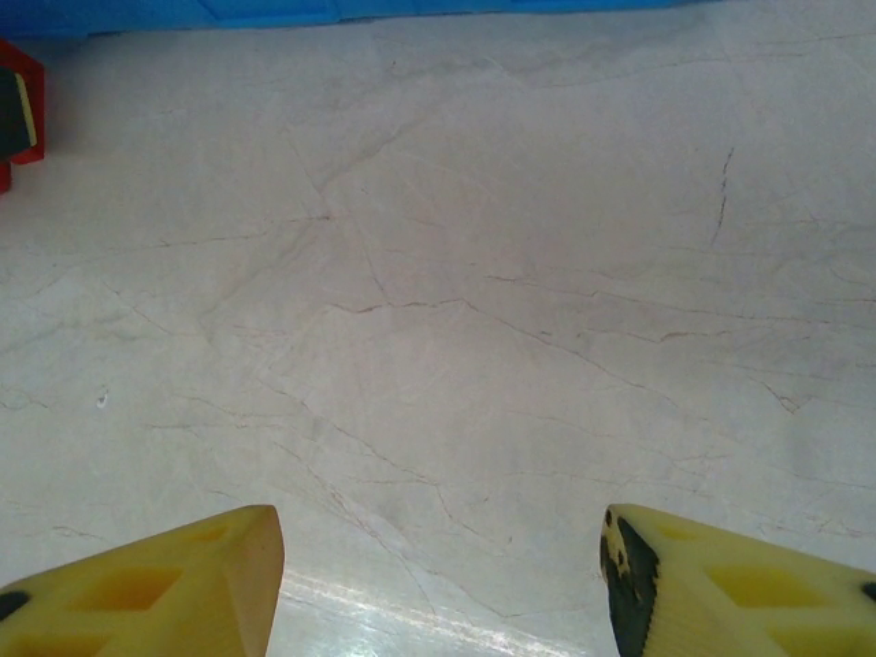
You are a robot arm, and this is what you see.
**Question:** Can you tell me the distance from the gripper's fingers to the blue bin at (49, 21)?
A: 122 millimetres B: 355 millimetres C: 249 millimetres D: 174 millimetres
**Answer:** B

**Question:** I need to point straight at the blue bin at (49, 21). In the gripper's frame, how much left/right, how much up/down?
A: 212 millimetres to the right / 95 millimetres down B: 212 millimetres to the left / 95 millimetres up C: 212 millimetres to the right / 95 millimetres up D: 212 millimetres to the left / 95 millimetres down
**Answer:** B

